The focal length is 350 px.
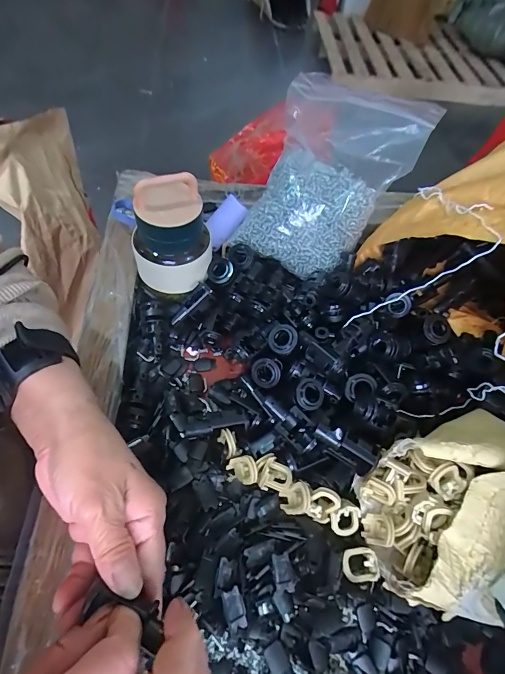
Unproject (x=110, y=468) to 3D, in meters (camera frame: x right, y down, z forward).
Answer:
(-0.081, 0.075, 0.200)

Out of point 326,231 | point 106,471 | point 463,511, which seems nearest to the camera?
point 106,471

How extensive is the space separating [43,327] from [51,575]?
0.565 ft

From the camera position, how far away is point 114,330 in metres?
0.347

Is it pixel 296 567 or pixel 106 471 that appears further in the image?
pixel 296 567

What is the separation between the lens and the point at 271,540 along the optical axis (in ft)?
0.859

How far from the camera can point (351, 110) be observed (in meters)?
0.345

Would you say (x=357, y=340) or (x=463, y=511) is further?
(x=357, y=340)

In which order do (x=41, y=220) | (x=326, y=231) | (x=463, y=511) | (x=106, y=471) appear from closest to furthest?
(x=106, y=471)
(x=463, y=511)
(x=326, y=231)
(x=41, y=220)

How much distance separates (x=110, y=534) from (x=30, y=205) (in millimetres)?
697

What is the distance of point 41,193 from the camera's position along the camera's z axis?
712 mm

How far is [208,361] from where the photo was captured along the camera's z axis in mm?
356

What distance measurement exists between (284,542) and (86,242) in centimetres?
76.0

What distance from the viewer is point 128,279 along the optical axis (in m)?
0.385

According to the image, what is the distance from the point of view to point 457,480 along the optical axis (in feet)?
0.857

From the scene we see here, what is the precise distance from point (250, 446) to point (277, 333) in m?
0.102

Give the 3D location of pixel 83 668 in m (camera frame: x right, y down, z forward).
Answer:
(-0.071, 0.139, 0.147)

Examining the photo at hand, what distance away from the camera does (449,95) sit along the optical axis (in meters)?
2.041

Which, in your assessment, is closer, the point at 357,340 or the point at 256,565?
the point at 256,565

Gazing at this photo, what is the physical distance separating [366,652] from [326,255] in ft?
1.091

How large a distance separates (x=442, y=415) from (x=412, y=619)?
158 mm

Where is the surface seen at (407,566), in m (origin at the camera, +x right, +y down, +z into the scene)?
(0.110, 0.164, 0.250)

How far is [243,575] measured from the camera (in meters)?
0.245
